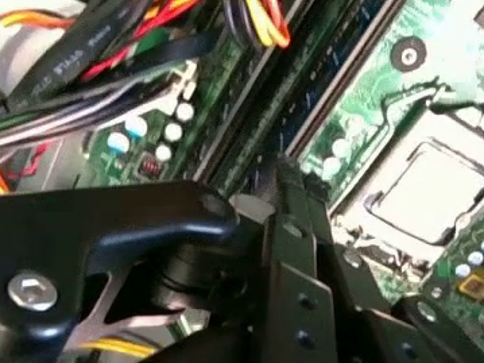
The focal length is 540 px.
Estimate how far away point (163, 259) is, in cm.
10.9
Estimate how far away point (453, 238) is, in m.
0.209
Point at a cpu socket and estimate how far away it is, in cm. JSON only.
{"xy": [441, 172], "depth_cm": 19.4}
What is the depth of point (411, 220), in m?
0.205
